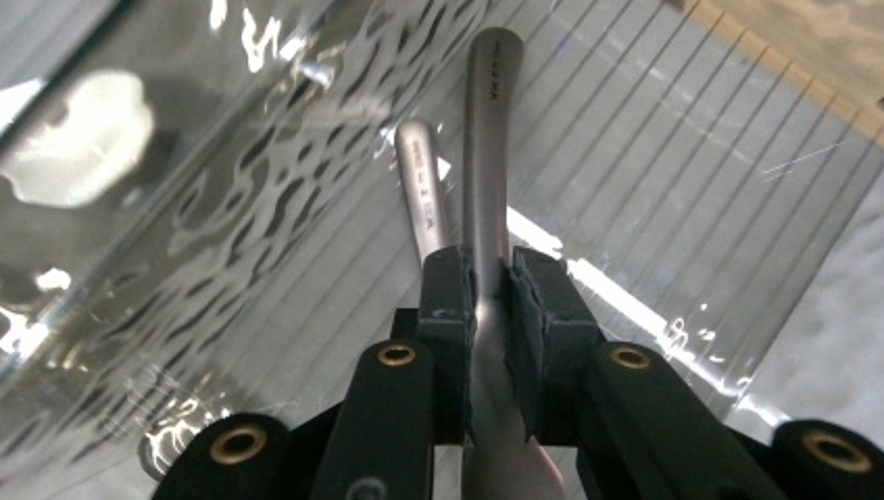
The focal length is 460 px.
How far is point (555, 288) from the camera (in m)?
0.083
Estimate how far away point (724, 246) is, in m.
0.158
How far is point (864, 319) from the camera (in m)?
0.130
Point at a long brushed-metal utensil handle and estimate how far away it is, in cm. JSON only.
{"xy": [415, 144], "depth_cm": 15.3}
